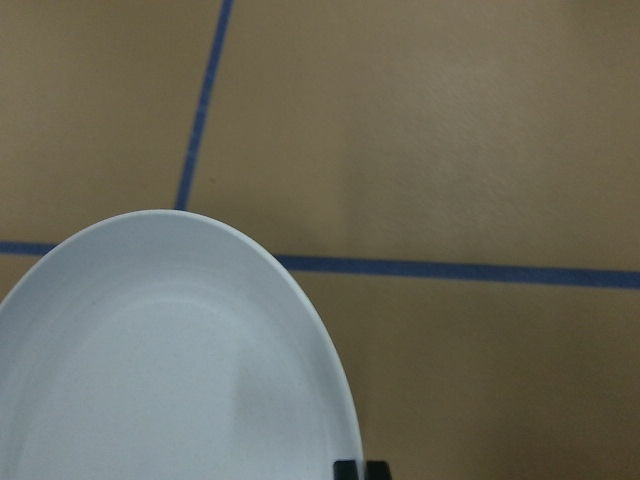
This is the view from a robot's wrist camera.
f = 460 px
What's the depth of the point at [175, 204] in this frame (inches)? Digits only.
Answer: 13.1
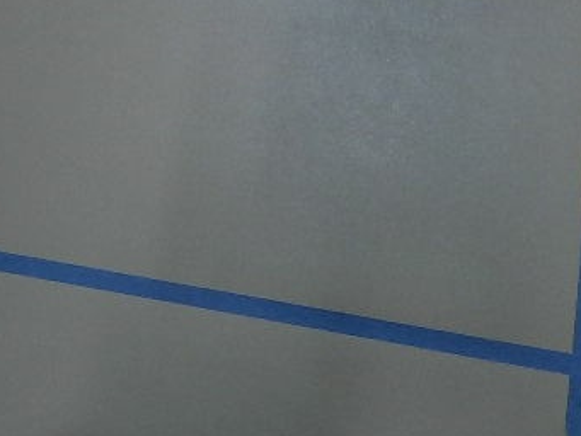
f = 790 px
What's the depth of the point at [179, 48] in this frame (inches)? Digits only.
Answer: 16.4
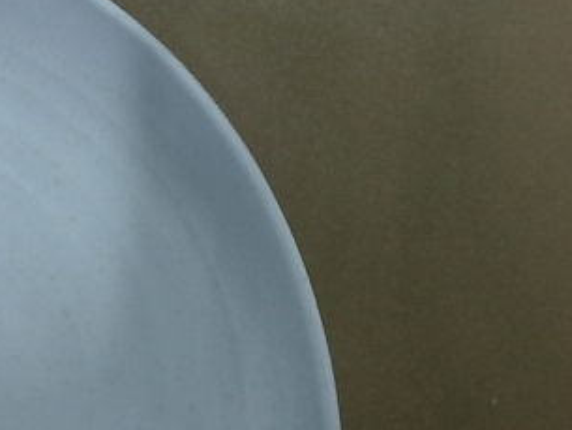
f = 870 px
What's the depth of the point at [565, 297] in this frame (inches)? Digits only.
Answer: 7.7
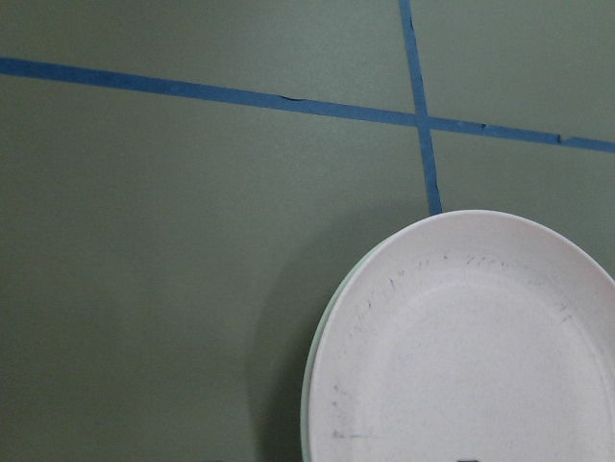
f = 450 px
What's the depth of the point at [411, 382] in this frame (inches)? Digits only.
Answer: 9.7
